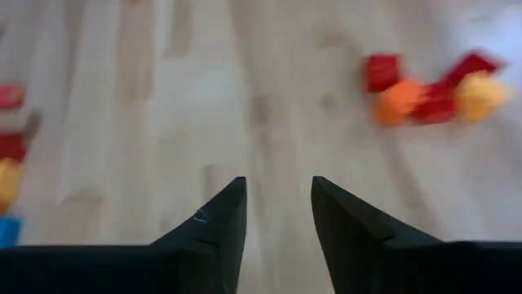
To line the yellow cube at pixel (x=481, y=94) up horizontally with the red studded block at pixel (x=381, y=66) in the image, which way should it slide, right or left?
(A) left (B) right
A

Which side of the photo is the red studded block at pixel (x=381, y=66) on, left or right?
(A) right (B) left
A

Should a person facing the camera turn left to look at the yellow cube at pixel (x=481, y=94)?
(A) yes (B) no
A

